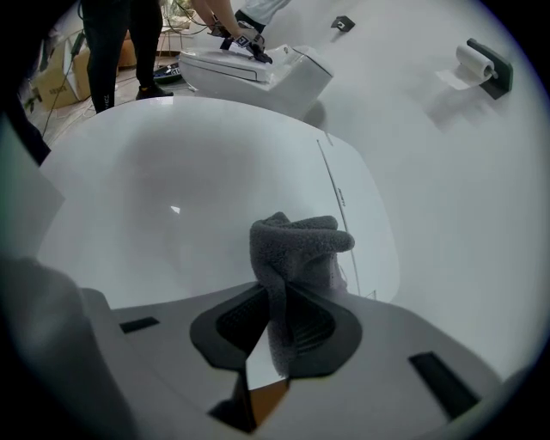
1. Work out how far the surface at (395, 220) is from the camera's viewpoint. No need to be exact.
13in
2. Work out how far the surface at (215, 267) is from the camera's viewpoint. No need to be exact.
4in
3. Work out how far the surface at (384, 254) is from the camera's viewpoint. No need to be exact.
9in
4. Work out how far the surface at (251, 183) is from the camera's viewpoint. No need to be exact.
6in
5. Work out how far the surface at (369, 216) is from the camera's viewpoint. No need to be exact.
9in
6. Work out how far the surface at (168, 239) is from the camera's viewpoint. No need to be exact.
4in
